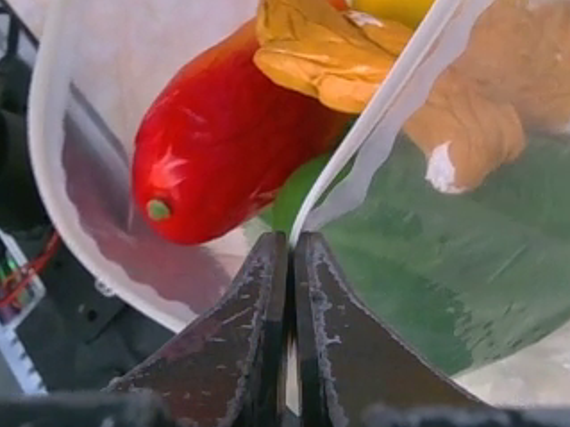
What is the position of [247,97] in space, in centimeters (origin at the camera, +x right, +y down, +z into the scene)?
(-1.1, -3.5, 22.8)

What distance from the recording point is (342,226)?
0.148 m

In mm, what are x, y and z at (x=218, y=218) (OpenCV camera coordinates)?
(-19, 1, 230)

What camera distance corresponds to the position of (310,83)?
0.208 metres

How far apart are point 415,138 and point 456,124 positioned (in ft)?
0.039

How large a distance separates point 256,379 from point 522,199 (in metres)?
0.117

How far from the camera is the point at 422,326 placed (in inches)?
7.10

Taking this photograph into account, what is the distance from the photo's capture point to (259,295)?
107 mm

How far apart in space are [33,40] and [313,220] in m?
0.426

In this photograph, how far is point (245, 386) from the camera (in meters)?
0.080

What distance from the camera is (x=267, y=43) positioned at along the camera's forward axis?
8.52 inches

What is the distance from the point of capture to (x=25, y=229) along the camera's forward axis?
452 mm

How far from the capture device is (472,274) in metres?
0.183

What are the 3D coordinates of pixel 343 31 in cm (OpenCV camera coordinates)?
(1.7, -5.2, 21.4)

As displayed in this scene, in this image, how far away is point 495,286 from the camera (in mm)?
191
